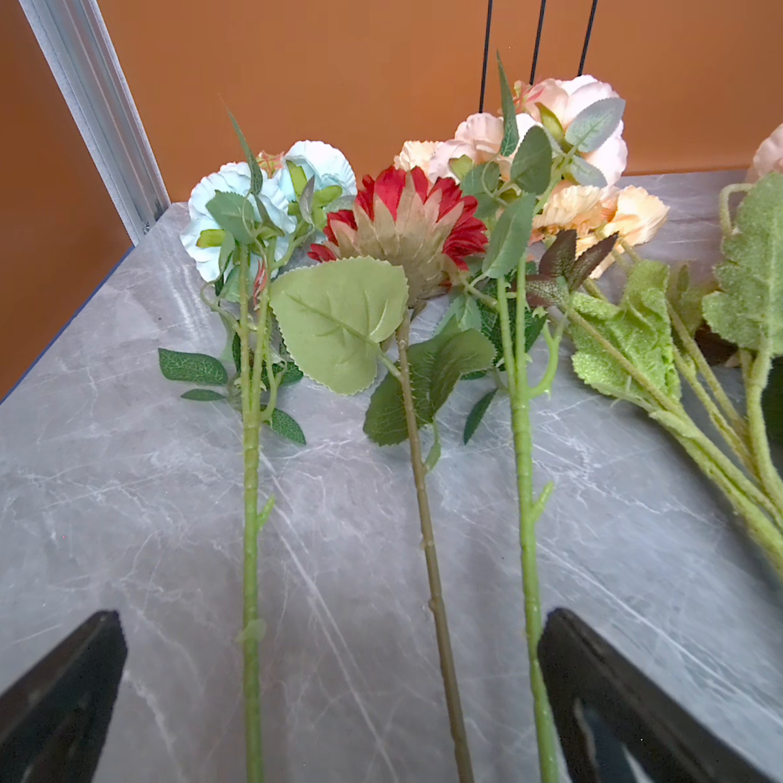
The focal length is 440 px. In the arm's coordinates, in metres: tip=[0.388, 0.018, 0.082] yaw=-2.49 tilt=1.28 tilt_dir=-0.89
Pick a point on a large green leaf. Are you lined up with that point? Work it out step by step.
Large green leaf: pixel (776, 273)
Where the gripper would land, going straight down: (359, 714)
Error right in the picture ≈ 0.178 m
Error up in the picture ≈ 0.122 m
Picture right, in the arm's axes = (cos(yaw), sin(yaw)) = (cos(-2.49), sin(-2.49)) = (-0.795, -0.606)
Picture up, in the arm's axes = (-sin(yaw), cos(yaw)) = (0.606, -0.795)
Move = error right · picture right + error up · picture up = 0.178 · (-0.795, -0.606) + 0.122 · (0.606, -0.795) = (-0.068, -0.205) m
New position = tip + move = (0.388, 0.018) + (-0.068, -0.205) = (0.320, -0.187) m
Distance to move = √((-0.068)² + (-0.205)²) = 0.216 m
Lined up (within 0.02 m)? 0.216 ≥ 0.02, so no
